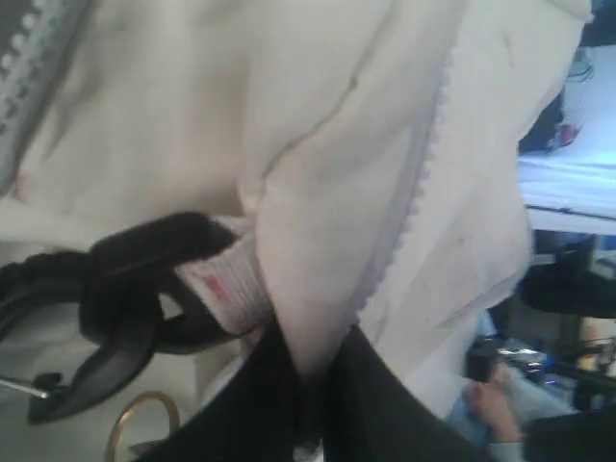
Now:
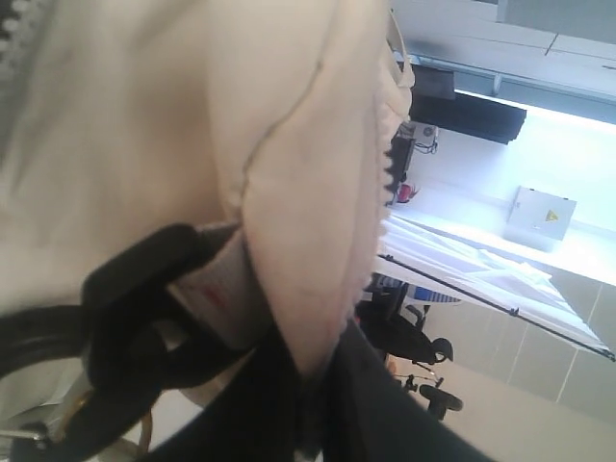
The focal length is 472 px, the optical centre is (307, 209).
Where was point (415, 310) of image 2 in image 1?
[610, 263]
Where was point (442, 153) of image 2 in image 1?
[601, 76]
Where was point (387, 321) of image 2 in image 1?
[577, 281]
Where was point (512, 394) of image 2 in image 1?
out of view
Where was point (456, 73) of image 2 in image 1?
out of view
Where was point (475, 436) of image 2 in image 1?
out of view
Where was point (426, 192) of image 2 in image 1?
[593, 126]
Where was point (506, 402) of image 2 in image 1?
out of view
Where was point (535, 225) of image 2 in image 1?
out of view
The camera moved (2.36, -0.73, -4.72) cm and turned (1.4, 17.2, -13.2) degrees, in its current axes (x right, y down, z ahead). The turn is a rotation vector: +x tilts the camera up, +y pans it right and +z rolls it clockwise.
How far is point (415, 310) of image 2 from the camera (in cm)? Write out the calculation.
In image 1: (610, 263)
Lens distortion: small
With the camera's turn undone = (610, 263) rotated by (-1.4, -17.2, 13.2) degrees = (422, 312)
Parallax in x = 422 - 415 = 7 px, too small to triangulate
Depth by eye ≈ 318.3 cm
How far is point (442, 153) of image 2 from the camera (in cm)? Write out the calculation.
In image 1: (601, 76)
Lens distortion: small
With the camera's turn undone = (601, 76) rotated by (-1.4, -17.2, 13.2) degrees = (448, 151)
Parallax in x = 448 - 442 = 6 px, too small to triangulate
Depth by eye ≈ 362.0 cm
